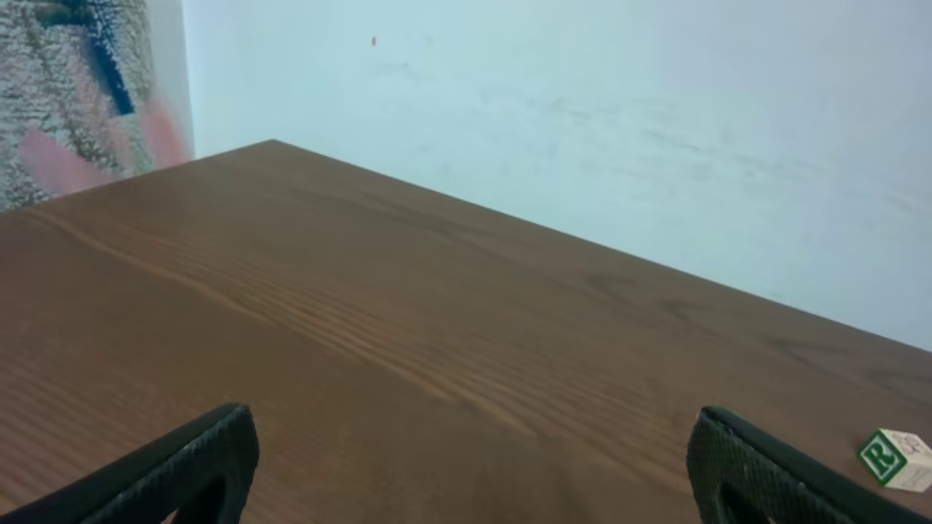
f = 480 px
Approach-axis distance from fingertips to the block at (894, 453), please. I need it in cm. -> Roughly 17.1 cm.
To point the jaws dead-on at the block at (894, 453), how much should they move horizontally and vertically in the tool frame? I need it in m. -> Go 0.305 m to the right and 0.198 m down.
